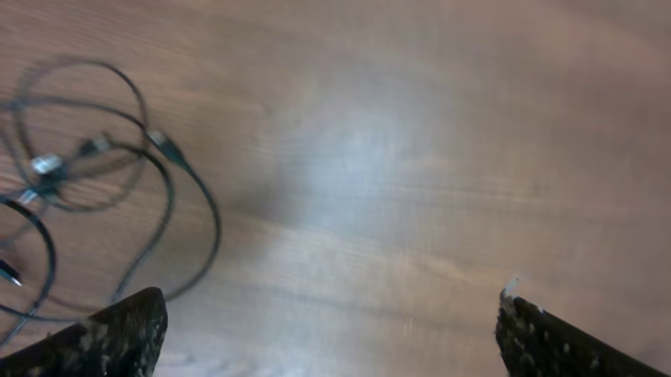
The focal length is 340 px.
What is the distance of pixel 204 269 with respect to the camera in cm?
37.0

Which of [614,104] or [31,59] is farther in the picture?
[614,104]

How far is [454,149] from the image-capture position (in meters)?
0.423

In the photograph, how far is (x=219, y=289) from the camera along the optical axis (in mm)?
373

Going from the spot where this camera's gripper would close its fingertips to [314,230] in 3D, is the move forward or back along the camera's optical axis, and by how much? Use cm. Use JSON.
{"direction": "forward", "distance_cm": 29.7}

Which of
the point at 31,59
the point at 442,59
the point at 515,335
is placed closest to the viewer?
the point at 515,335

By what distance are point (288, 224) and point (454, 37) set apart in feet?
1.000

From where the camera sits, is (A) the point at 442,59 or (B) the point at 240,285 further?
(A) the point at 442,59

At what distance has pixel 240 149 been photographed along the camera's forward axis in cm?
37.3

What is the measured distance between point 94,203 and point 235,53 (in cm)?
21.4

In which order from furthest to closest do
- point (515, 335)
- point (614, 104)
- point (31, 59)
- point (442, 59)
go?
point (614, 104)
point (442, 59)
point (31, 59)
point (515, 335)

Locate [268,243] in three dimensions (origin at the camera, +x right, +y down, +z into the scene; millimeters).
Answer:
(-76, 61, 382)

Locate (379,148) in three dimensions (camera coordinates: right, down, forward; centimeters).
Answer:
(5.0, -4.9, 40.4)

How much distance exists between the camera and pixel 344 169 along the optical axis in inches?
15.61

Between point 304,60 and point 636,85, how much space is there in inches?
18.47

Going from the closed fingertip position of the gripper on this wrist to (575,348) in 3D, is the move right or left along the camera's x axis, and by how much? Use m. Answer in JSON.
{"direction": "right", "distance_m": 0.048}

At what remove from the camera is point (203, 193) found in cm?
36.7

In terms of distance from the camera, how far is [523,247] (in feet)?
1.469

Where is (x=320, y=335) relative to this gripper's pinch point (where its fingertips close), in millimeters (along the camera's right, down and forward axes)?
(-18, 138, 302)

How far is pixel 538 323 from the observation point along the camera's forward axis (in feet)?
0.254

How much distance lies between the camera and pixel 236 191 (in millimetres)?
374

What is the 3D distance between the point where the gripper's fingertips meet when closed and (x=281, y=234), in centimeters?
29.6

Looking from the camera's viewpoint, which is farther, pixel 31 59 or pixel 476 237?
pixel 476 237

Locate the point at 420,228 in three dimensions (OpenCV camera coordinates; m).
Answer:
(0.103, 0.049, 0.418)

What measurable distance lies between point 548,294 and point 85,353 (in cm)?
52.9

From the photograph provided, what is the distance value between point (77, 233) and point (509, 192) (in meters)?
0.500

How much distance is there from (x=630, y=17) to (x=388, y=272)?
0.485 metres
